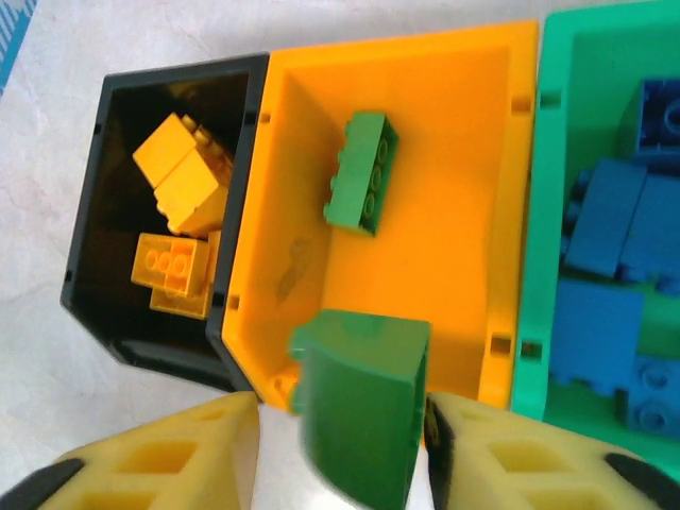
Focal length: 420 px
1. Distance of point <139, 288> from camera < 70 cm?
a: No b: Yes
b
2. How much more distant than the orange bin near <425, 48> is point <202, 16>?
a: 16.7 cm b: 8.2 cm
a
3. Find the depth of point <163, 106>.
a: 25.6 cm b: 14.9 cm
a
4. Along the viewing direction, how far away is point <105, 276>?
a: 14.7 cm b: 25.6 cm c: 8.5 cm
b
